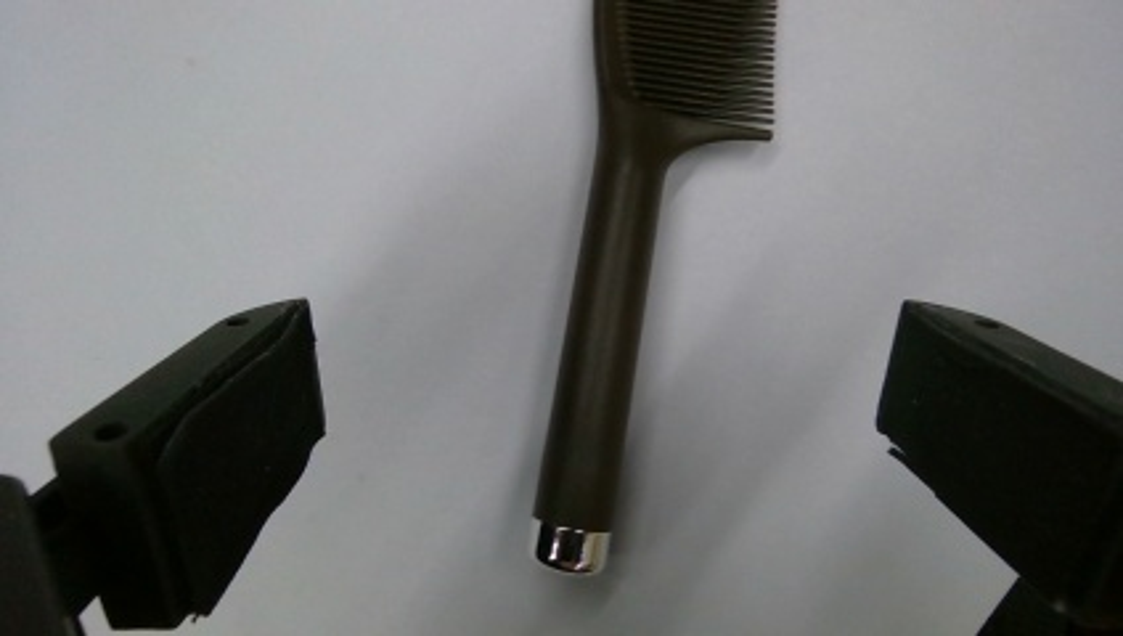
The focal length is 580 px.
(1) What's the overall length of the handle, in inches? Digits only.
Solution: 4.1
